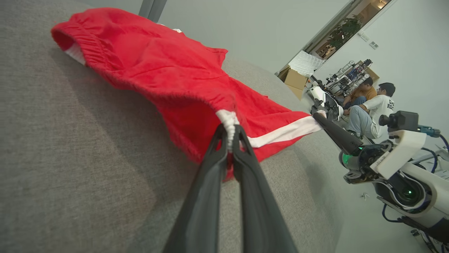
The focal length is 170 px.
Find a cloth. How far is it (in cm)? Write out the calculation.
Position in the image: (360, 122)
Edges: (360, 135), (365, 111)
Span in the image = sqrt((365 - 360)**2 + (135 - 111)**2) = 25 px
Real span ~ 30.7 cm
Depth = focal length * real span / span in the image = 170 * 30.7 / 25 = 208.8 cm
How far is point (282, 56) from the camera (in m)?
1.005
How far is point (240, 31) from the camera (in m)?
0.730
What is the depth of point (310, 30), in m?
0.907
